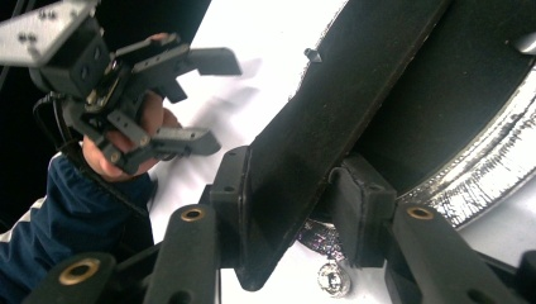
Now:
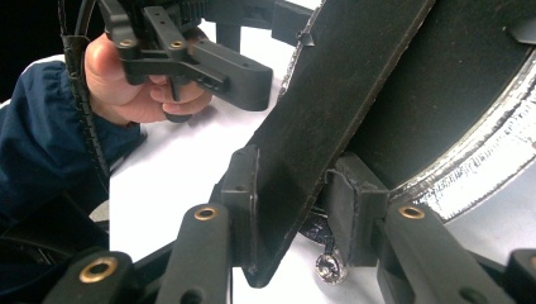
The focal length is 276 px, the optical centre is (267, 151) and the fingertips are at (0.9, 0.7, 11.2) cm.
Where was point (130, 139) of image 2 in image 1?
[143, 187]
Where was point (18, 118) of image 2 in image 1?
[55, 202]
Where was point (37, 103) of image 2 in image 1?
[65, 187]
